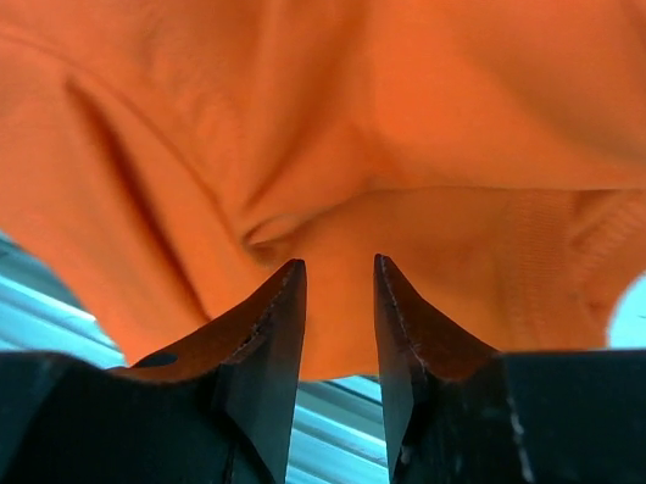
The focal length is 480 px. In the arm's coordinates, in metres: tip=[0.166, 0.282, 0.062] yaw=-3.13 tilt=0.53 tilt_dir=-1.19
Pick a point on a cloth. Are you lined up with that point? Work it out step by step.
Cloth: at (493, 99)
Going straight down, the gripper lands at: (360, 225)
Offset right in the picture ≈ 0.043 m
Offset up in the picture ≈ 0.048 m
Picture right, in the arm's axes = (cos(yaw), sin(yaw)) = (cos(-3.13), sin(-3.13)) = (-1.000, -0.012)
Picture up, in the arm's axes = (-sin(yaw), cos(yaw)) = (0.012, -1.000)
Move = offset right × picture right + offset up × picture up = 0.043 × (-1.000, -0.012) + 0.048 × (0.012, -1.000) = (-0.042, -0.049) m
Target = tip + move = (0.166, 0.282) + (-0.042, -0.049) = (0.124, 0.233) m
Length of the move = √((-0.042)² + (-0.049)²) = 0.065 m
Lined up (within 0.02 m)? 0.065 ≥ 0.02, so no
